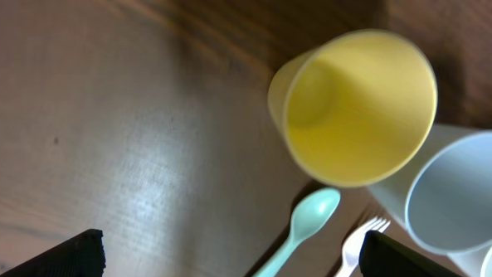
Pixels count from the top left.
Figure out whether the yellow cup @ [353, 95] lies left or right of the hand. right
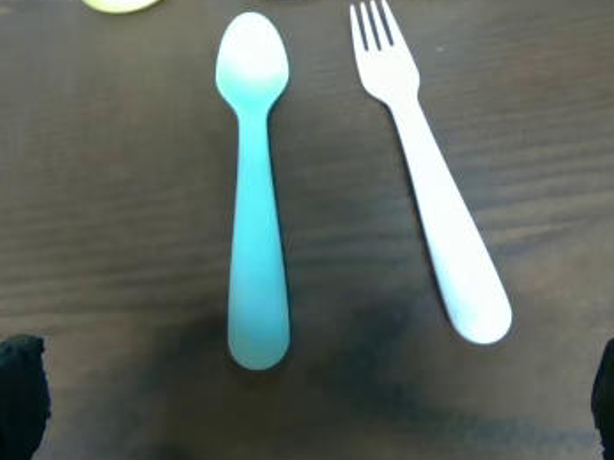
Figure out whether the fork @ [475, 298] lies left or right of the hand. right
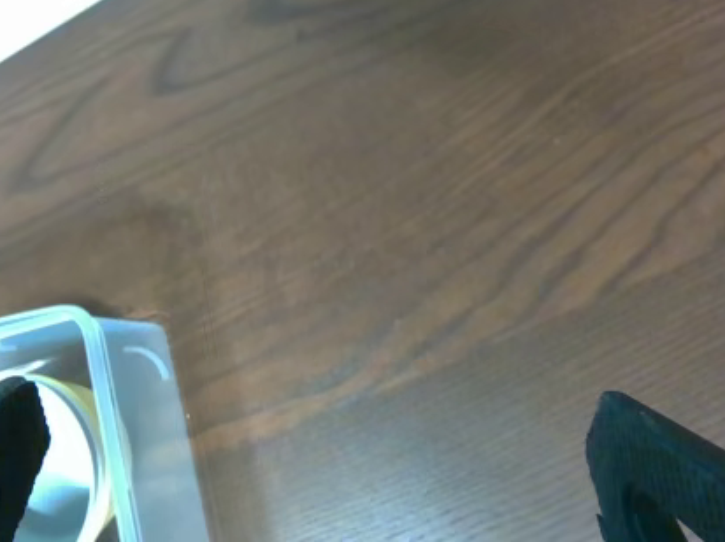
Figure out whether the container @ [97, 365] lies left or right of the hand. left
